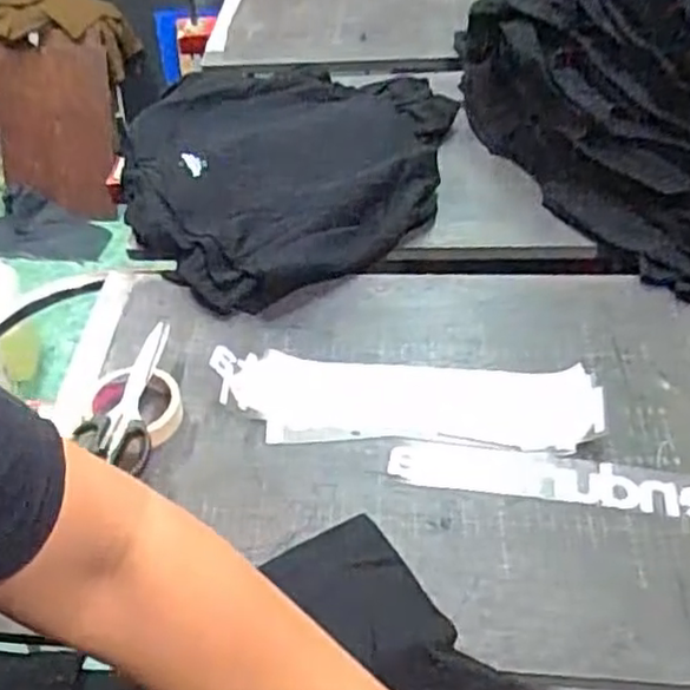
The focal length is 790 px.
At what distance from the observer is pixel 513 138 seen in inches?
42.59

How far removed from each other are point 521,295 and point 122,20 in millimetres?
2166

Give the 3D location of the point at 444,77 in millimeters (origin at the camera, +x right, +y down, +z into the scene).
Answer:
(143, -398, 1222)

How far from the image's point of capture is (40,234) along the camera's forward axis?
2.632 meters

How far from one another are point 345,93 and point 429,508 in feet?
2.421

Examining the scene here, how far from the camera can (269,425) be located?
74.1cm

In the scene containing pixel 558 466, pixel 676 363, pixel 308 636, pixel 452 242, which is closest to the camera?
pixel 308 636

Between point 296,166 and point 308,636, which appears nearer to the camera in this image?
point 308,636

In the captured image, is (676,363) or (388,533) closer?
(388,533)

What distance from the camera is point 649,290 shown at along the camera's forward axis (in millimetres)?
868

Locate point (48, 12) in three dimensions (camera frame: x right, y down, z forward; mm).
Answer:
(-970, -1088, 2549)

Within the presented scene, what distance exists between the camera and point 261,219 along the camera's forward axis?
93.9 cm

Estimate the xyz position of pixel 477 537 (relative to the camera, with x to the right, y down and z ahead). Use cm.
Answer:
(10.6, 15.7, 65.6)

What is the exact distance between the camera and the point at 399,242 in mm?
950

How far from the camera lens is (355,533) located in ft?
2.137

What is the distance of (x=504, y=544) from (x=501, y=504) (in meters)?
0.039

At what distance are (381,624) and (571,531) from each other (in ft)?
0.606

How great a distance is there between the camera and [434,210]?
100.9 cm

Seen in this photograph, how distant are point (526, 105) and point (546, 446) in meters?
0.529

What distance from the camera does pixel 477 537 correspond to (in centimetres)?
65.6

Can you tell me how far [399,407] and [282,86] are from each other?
2.178 ft

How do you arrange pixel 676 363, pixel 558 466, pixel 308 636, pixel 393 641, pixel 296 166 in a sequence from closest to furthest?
pixel 308 636 < pixel 393 641 < pixel 558 466 < pixel 676 363 < pixel 296 166
